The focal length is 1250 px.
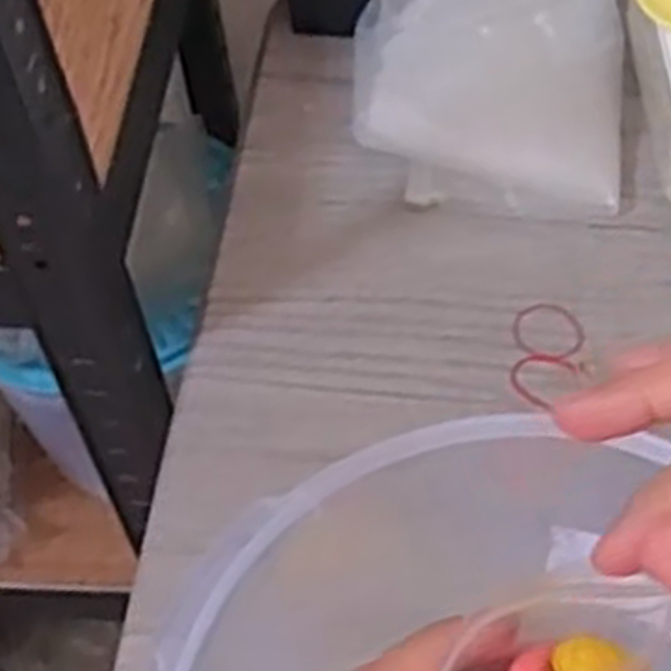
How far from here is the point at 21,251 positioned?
1.835 feet

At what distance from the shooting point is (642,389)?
0.245m

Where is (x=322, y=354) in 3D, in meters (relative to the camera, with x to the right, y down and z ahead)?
(-0.006, 0.009, 0.647)

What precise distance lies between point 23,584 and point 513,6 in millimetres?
513

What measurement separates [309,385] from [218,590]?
26.9 centimetres

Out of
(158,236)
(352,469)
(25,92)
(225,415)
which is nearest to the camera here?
(352,469)

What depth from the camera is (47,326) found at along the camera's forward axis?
0.608 metres

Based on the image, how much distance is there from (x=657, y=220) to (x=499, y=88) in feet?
0.386

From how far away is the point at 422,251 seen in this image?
682 millimetres

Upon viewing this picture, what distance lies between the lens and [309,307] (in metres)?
0.664

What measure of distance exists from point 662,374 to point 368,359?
40.5 centimetres

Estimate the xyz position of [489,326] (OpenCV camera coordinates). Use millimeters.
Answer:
(81, -5, 651)

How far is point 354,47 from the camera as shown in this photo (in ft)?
2.441

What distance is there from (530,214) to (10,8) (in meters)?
0.320

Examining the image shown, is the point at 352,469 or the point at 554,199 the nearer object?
the point at 352,469

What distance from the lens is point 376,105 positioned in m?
0.683

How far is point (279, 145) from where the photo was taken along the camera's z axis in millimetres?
721

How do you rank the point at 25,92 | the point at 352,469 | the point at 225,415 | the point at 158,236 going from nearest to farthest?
the point at 352,469, the point at 25,92, the point at 225,415, the point at 158,236

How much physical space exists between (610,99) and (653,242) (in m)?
0.105

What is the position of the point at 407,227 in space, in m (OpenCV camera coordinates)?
(0.041, -0.060, 0.692)

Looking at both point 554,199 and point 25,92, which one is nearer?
point 25,92

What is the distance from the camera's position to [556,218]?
686mm

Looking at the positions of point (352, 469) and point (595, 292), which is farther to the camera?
point (595, 292)
